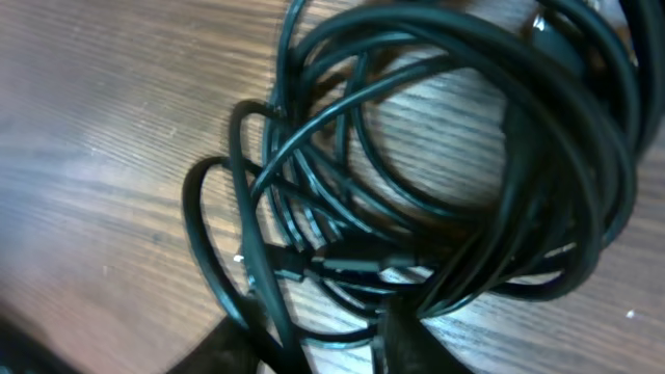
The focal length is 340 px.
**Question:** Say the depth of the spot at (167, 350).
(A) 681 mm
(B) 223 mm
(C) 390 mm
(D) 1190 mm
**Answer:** (B)

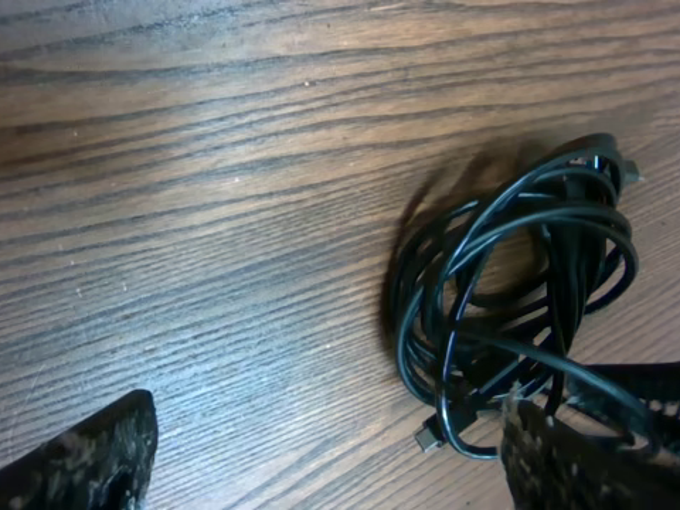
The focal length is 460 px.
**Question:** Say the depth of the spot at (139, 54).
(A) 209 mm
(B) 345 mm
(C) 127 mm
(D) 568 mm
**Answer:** (C)

